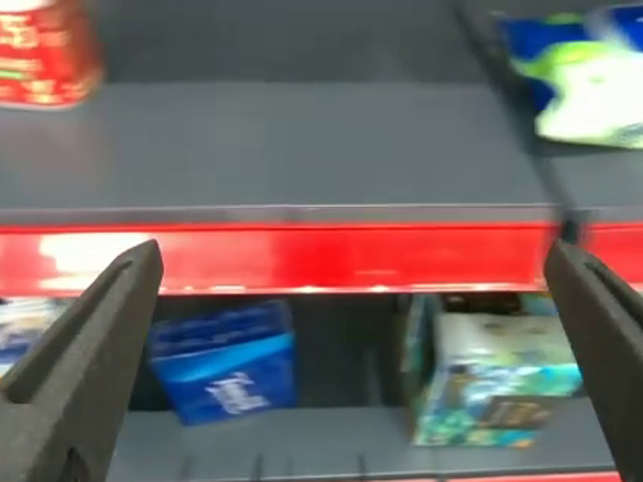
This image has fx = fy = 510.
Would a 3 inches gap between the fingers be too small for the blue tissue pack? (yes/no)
yes

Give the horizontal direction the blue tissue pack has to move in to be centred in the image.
right

